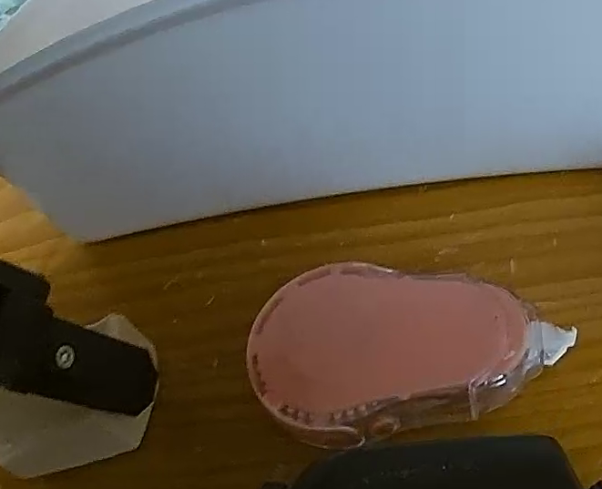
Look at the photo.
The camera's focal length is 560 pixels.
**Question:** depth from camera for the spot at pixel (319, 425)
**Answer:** In this image, the depth of the spot at pixel (319, 425) is roughly 0.124 m.

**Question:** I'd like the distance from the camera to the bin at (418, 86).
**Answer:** The bin at (418, 86) is at a depth of 0.147 m.

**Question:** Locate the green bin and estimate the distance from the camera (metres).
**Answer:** This image doesn't seem to have a green bin in it.

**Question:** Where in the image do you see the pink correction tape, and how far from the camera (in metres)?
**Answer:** (381, 355), 0.129 m

